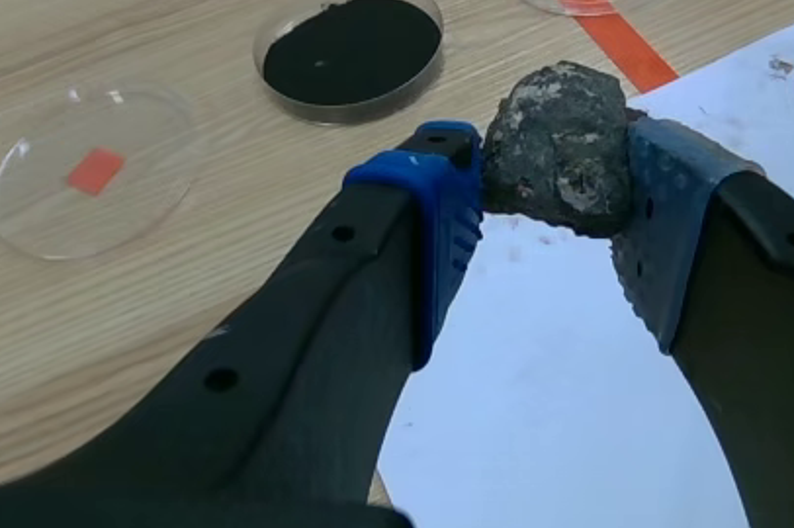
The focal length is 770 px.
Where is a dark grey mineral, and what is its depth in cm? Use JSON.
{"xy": [556, 143], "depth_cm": 13.6}
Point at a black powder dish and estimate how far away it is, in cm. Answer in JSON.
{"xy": [356, 55], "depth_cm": 35.6}
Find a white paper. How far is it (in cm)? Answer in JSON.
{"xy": [552, 458], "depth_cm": 24.4}
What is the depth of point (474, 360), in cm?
26.5
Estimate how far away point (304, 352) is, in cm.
8.1
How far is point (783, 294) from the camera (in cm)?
9.5
